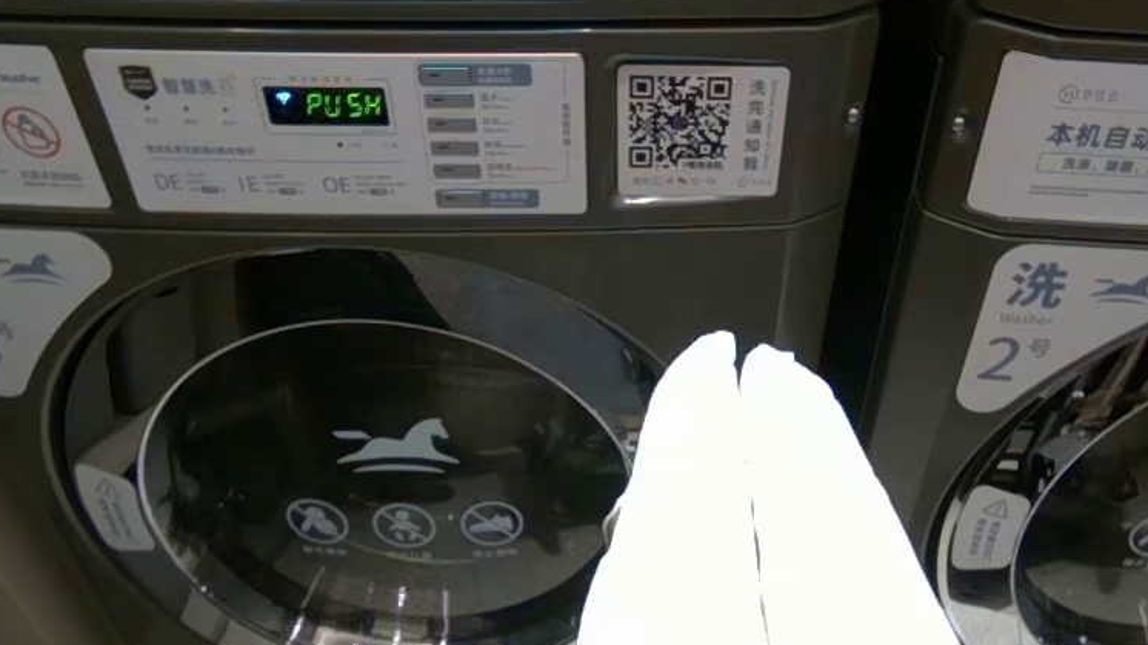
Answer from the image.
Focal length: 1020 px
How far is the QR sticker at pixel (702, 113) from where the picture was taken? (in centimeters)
59.7 cm

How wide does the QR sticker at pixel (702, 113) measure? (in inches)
3.7 in

